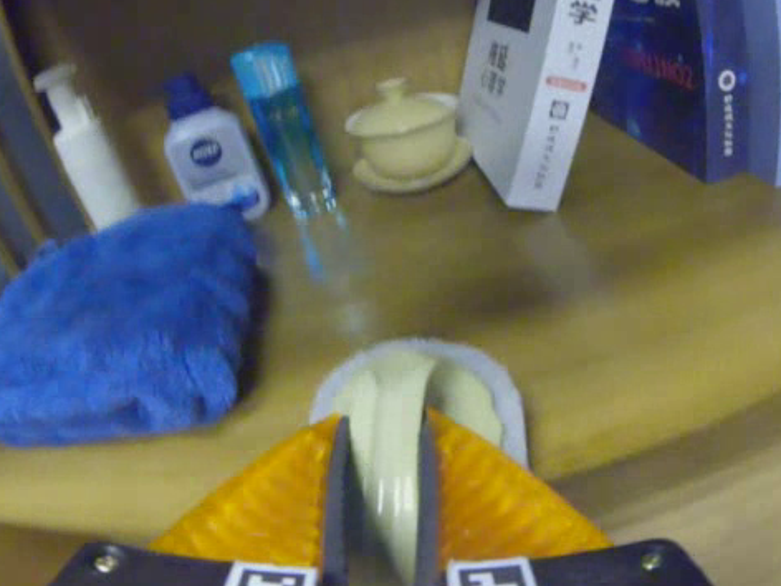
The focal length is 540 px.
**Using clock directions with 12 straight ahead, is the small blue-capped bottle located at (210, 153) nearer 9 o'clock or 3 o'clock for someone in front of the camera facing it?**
3 o'clock

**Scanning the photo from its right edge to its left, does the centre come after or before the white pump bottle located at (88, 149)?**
before

